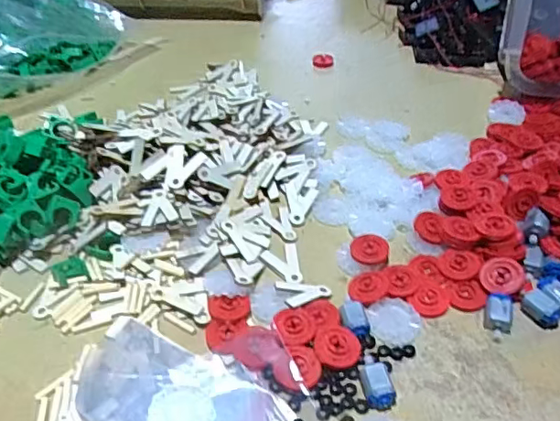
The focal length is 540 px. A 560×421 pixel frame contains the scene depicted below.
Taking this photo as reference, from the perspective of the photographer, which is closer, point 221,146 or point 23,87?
point 221,146

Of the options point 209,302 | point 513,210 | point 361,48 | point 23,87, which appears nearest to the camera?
point 209,302

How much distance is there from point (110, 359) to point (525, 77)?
0.522m

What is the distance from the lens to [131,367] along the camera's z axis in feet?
1.256

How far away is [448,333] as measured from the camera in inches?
16.08

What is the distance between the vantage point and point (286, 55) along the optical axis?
0.745 m

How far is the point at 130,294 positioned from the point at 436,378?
9.46 inches

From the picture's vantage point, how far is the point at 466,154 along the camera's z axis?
564mm

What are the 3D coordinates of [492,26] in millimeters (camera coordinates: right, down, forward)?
(296, -256, 755)

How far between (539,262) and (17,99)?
59.9 centimetres

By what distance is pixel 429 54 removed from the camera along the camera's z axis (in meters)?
0.720

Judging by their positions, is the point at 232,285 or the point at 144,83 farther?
the point at 144,83

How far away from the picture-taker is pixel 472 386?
0.374m

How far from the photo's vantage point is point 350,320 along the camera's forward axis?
15.78 inches

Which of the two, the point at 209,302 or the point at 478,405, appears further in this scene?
the point at 209,302

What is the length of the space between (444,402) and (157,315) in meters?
0.217

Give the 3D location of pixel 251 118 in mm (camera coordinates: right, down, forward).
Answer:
(-31, -98, 576)

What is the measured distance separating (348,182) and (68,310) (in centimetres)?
27.6

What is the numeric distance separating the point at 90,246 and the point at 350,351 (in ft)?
0.779

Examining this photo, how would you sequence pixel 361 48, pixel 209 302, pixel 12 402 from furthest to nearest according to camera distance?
pixel 361 48
pixel 209 302
pixel 12 402

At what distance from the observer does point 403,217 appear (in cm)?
49.1

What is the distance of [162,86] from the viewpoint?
685mm

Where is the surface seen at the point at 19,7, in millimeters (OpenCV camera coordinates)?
(-328, -255, 684)
